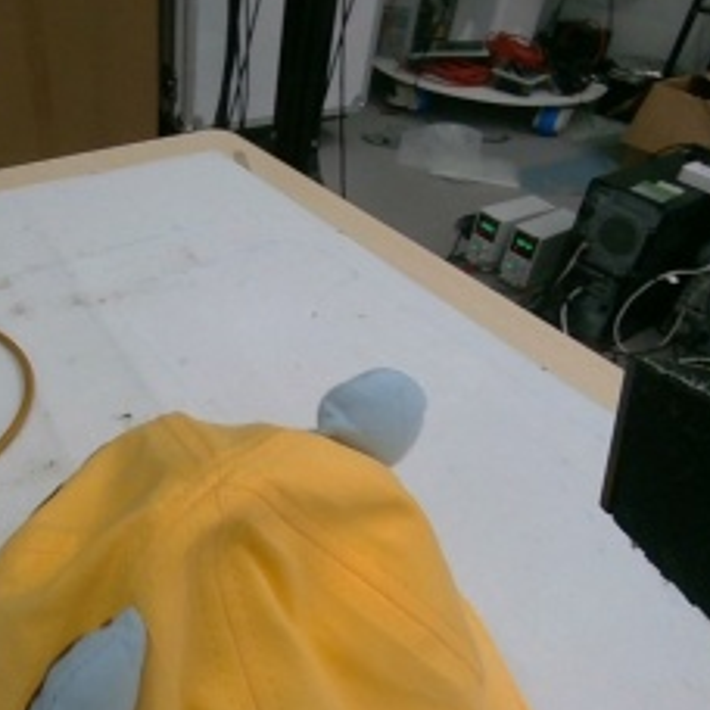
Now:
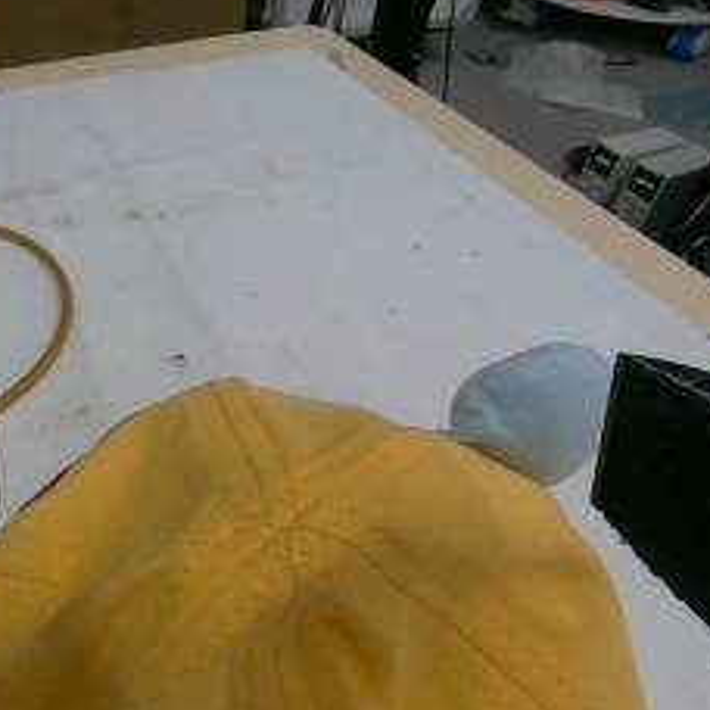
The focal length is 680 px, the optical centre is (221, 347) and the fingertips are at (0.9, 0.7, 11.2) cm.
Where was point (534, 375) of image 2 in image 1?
[364, 388]
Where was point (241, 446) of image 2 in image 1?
[183, 447]
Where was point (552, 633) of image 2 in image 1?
[393, 552]
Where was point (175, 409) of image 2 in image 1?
[137, 434]
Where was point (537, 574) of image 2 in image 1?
[374, 511]
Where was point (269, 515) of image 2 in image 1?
[204, 479]
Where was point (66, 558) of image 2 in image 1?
[71, 537]
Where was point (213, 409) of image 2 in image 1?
[163, 430]
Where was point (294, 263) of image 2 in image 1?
[215, 333]
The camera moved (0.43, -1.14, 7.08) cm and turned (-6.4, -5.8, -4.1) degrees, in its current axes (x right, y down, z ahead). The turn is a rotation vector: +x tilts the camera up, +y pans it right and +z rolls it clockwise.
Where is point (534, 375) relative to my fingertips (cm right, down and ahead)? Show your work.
Same point in image 1: (364, 388)
Lens distortion: small
Corrected for the turn = (364, 388) rotated by (6.4, 5.8, 4.1) degrees = (437, 325)
Parallax in x = 437 - 534 = -97 px
Pixels from centre = 437 - 221 = 216 px
Depth = (focal length * move right - pixels from centre * move ahead) / parallax = (680 * 0.43 - 216 * 7.08) / (-97) = (292.4 - 1529.28) / (-97) = -1236.88 / (-97) = 12.8 cm
Right of the camera = (x - centre x) * depth / focal length = (534 - 221) * 12.8 / 680 = 5.9 cm
Down from the camera = (y - centre y) * depth / focal length = (375 - 347) * 12.8 / 680 = 0.5 cm
From the fingertips = (right, down, depth) - fingertips = (5.9, 0.5, 12.8) - (0.9, 0.7, 11.2) = (5.0, -0.2, 1.6) cm
Would closing now pinch that exact spot? no
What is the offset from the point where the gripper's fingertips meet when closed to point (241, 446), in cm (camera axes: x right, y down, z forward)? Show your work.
Same point in image 1: (183, 447)
Lens distortion: small
Corrected for the turn = (183, 447) rotated by (6.4, 5.8, 4.1) degrees = (248, 370)
Parallax in y = 370 - 446 = -76 px
Pixels from centre = 370 - 347 = 23 px
Depth = (focal length * move down - pixels from centre * move ahead) / parallax = (680 * (-1.14) - 23 * 7.08) / (-76) = (-775.2 - 162.84) / (-76) = -938.04 / (-76) = 12.3 cm
Right of the camera = (x - centre x) * depth / focal length = (241 - 221) * 12.3 / 680 = 0.4 cm
Down from the camera = (y - centre y) * depth / focal length = (446 - 347) * 12.3 / 680 = 1.8 cm
From the fingertips = (right, down, depth) - fingertips = (0.4, 1.8, 12.3) - (0.9, 0.7, 11.2) = (-0.5, 1.1, 1.1) cm
Would closing now pinch that exact spot? maybe
